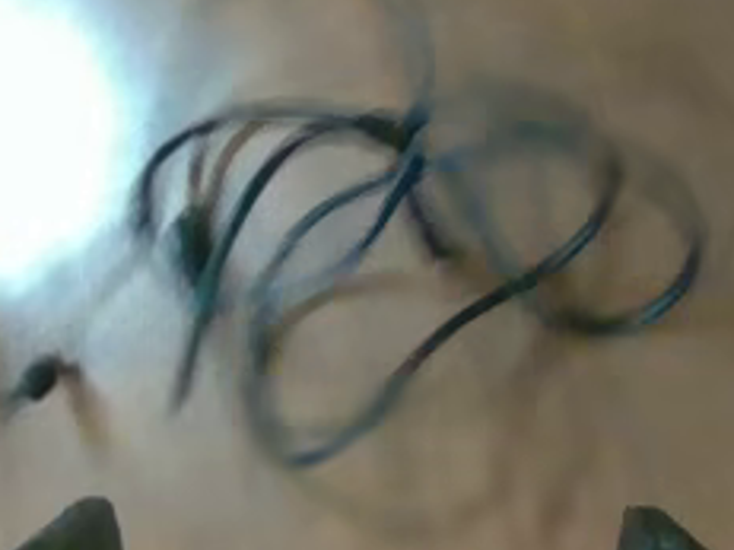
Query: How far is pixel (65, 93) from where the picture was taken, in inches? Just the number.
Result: 21
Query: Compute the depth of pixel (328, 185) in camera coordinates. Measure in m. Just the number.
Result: 0.48
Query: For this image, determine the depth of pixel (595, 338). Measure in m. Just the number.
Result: 0.42
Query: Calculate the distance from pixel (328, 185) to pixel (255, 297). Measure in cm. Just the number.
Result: 6
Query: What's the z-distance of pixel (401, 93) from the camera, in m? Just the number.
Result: 0.49
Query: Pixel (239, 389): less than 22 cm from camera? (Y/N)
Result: N
